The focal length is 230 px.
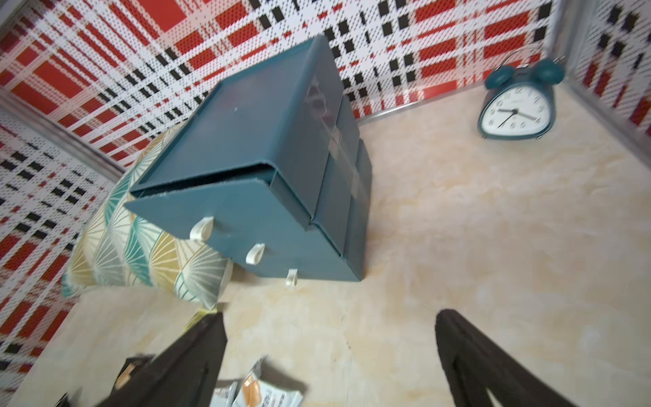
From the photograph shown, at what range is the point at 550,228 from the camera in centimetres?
26.5

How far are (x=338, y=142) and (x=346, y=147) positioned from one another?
0.03 m

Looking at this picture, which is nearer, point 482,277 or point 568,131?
point 482,277

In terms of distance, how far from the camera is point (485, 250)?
0.916 ft

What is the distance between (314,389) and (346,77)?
21.28 inches

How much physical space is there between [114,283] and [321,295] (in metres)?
0.39

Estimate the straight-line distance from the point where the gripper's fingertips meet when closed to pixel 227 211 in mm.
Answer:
145

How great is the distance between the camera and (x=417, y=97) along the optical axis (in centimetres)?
53.4

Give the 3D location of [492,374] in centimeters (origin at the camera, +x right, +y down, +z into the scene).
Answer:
(4.7, 4.6, 6.5)

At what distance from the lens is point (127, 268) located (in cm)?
39.1

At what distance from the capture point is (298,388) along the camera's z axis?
275 millimetres

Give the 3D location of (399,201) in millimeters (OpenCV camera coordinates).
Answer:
(118, 2, 368)

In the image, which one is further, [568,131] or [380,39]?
[380,39]

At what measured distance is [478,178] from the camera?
33.8 cm

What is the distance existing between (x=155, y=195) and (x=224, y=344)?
16.6cm

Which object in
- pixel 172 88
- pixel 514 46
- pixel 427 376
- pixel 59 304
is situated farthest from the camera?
pixel 59 304

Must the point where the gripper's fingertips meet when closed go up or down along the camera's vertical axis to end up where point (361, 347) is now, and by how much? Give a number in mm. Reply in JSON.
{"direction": "down", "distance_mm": 114}

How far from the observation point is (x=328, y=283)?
33.8cm

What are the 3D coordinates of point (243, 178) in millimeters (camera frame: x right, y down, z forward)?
(-64, -16, 174)

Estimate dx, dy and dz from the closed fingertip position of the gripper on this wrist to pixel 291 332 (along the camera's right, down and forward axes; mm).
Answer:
(-50, 121, 222)

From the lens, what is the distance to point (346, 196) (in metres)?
0.29

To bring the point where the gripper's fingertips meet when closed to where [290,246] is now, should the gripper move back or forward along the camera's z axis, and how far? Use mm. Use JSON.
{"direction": "forward", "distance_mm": 158}

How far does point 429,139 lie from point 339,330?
337mm

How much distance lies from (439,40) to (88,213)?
41.20 inches

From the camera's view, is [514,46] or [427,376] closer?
[427,376]

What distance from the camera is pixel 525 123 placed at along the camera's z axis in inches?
12.70

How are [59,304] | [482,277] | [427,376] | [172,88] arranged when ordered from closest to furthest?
[427,376]
[482,277]
[172,88]
[59,304]
